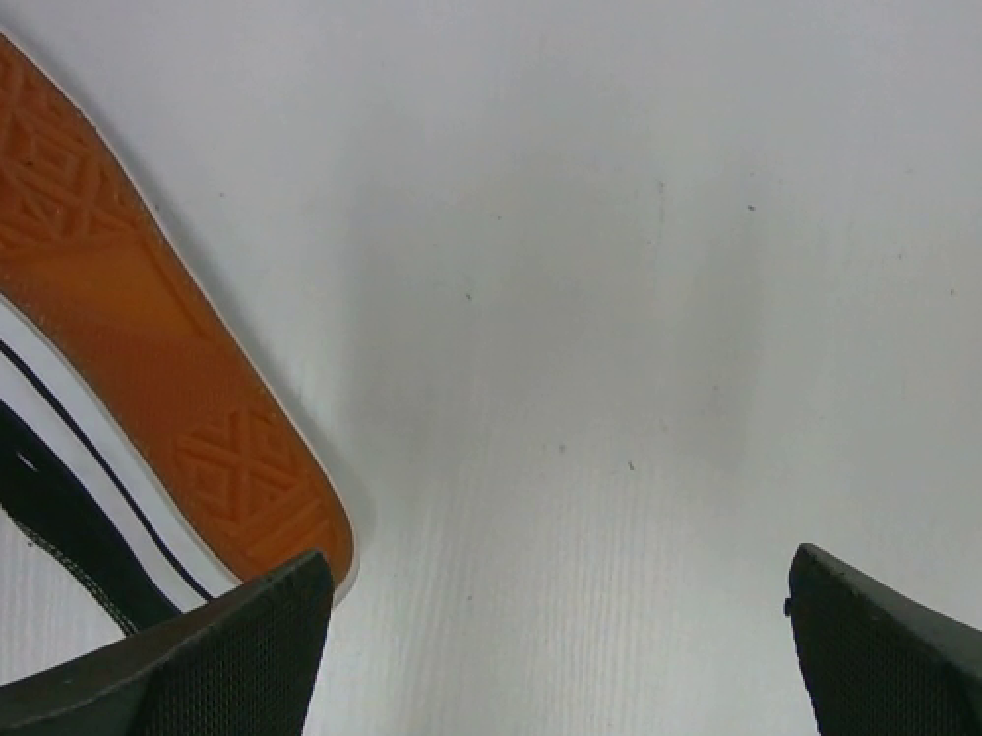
> In a horizontally flipped print of this photo, which half, right or left, should you tell a friend to check for the orange shoe?
right
> From the camera's point of view, which way should the gripper move to get away from the orange sole, left or right?
right
